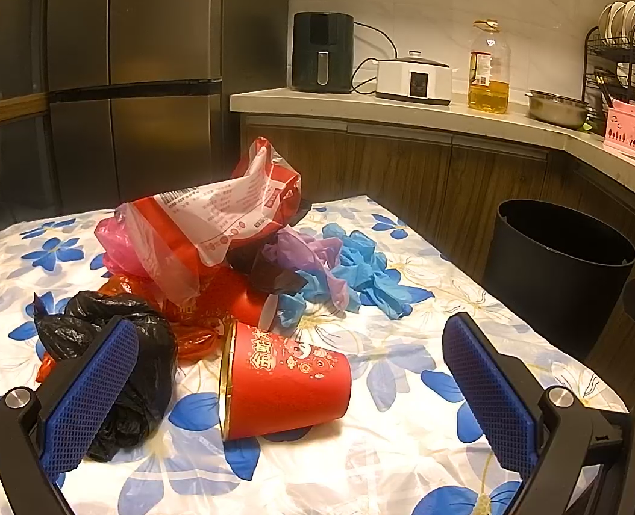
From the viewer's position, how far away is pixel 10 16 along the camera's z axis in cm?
75.9

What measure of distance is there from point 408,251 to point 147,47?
2.908ft

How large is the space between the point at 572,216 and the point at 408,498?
51.5 centimetres

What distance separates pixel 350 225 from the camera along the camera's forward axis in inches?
24.30

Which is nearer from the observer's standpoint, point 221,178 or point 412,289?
point 412,289

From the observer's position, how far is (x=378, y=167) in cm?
101.5

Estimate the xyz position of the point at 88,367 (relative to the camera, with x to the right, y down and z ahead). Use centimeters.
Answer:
(-5.7, 3.0, 7.9)

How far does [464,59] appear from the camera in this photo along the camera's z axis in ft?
4.180

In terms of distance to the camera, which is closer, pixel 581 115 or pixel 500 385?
pixel 500 385

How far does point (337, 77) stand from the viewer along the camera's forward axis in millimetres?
1198

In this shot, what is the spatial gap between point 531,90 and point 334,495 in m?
1.479

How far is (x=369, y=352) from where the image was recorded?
327 millimetres

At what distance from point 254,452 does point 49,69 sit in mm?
1379

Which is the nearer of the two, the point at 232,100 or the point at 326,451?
the point at 326,451

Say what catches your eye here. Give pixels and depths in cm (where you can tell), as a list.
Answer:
- black bag (150, 366): 21.7 cm
- purple wrapper (296, 260)
- red cup (283, 380): 23.1 cm
- red-and-white bag (212, 221): 26.0 cm

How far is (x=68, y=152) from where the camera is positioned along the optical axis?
1.060 m

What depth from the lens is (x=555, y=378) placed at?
0.950 feet

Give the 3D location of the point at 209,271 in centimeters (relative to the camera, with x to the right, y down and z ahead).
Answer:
(-8.1, 1.1, 27.2)
